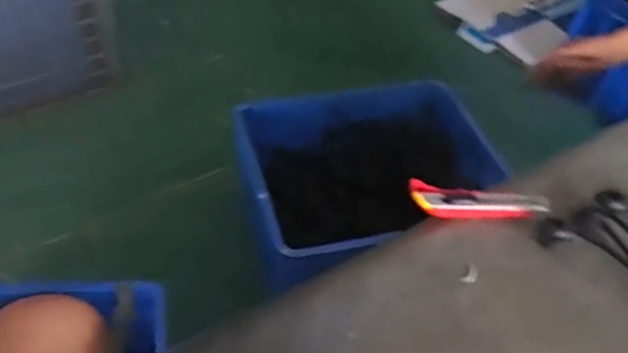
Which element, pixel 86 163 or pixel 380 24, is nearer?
pixel 86 163

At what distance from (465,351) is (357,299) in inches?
4.36

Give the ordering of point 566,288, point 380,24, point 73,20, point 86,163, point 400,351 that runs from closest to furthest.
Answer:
point 400,351 → point 566,288 → point 73,20 → point 86,163 → point 380,24

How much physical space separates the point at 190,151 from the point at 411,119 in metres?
0.623

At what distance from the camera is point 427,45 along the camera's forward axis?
2277 millimetres

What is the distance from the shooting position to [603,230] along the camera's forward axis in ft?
2.025

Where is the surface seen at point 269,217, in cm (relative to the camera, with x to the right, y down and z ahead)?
(-13.7, 12.7, 174.1)

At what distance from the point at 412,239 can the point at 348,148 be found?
3.280ft

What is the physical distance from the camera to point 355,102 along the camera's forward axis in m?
1.478

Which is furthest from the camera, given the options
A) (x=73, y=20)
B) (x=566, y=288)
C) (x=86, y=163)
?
(x=86, y=163)

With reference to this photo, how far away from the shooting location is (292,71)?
2.079 metres

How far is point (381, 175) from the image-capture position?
64.00 inches

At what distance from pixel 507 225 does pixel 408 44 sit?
5.752 feet

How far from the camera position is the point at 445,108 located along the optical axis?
149.7 centimetres

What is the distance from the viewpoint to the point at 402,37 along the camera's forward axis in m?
2.255

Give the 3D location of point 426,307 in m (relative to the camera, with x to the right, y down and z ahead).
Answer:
(0.109, 0.127, 0.546)

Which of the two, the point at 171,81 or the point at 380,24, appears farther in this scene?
the point at 380,24

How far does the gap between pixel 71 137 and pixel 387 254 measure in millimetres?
1189

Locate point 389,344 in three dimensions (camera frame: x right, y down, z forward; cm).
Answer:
(7.0, 15.6, 51.9)

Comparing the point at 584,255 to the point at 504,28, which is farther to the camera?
the point at 504,28

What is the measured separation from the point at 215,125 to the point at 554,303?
1.178m

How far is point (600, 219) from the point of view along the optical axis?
624 mm

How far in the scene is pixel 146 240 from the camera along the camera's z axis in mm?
1672
